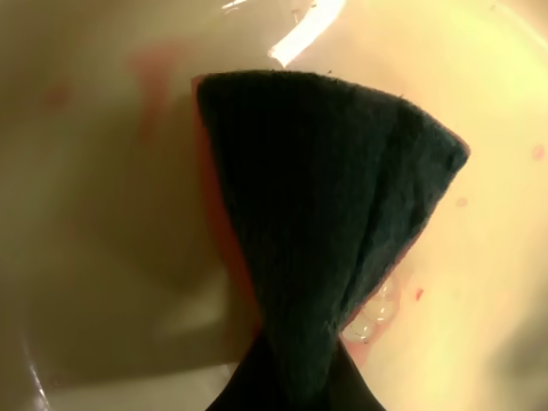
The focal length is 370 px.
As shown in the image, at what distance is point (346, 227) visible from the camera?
6.7 centimetres

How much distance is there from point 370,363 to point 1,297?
0.09 meters

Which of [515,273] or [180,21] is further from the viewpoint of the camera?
[515,273]

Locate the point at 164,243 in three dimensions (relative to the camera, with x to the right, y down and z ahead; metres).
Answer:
(-0.026, 0.009, 0.090)

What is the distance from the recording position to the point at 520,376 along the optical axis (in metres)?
0.11

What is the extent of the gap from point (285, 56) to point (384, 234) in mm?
43

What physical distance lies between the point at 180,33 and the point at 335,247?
0.06 meters

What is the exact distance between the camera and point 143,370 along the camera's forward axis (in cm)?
9.5

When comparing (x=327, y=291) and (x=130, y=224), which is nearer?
(x=327, y=291)

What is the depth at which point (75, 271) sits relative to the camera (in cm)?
9.0

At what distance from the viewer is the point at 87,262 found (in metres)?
0.09

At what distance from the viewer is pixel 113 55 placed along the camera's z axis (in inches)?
3.09

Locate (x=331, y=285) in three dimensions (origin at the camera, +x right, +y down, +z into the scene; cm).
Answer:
(1.1, 1.5, 6.7)

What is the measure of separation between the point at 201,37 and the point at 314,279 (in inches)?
2.20

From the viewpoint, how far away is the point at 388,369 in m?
0.10

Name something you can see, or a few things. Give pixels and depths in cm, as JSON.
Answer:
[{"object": "sponge", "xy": [317, 195], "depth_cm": 6.6}]

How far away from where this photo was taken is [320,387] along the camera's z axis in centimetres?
6.0
